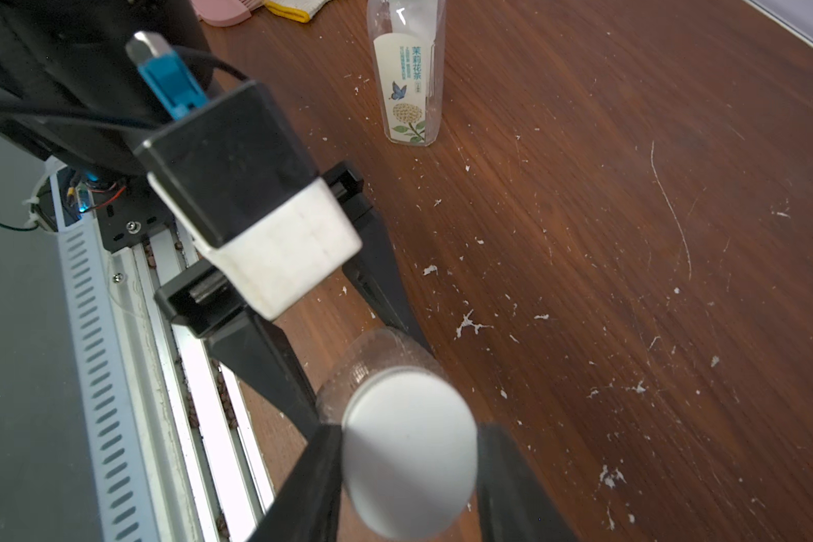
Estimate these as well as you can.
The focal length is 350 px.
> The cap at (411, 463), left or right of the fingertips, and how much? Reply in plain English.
Probably 0.004 metres to the right.
